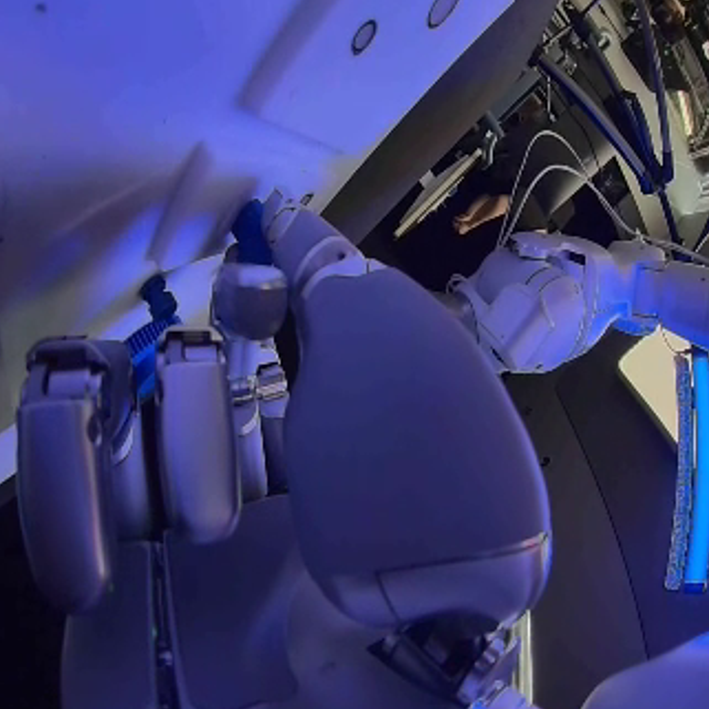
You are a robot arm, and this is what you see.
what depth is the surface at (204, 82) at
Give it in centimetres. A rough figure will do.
6 cm
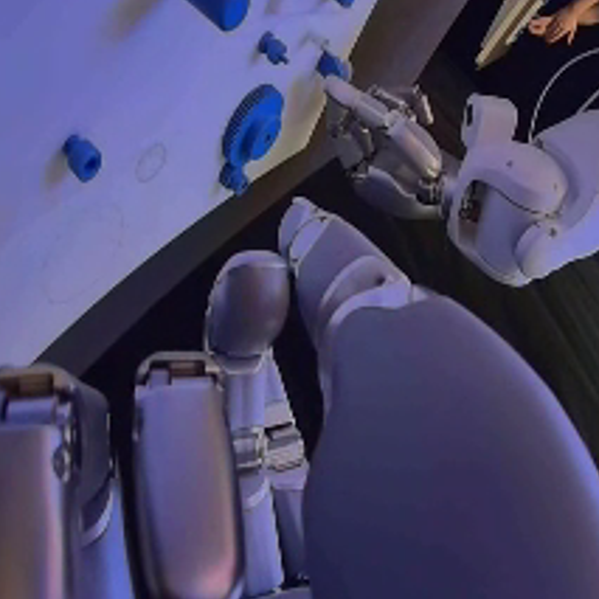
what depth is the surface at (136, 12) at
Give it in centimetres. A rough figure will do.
13 cm
